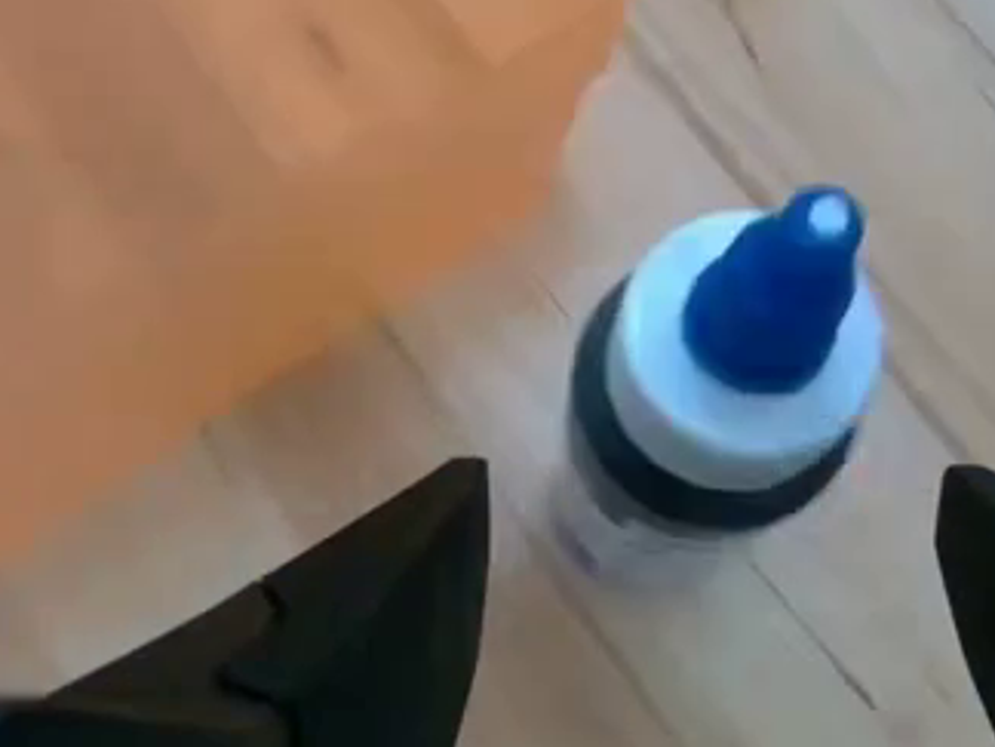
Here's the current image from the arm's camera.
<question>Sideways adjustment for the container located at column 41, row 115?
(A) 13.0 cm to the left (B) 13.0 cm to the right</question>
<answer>A</answer>
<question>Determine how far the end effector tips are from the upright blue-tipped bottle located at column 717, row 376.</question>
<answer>1.8 cm</answer>
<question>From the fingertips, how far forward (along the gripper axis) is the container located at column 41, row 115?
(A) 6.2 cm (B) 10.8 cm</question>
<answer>B</answer>
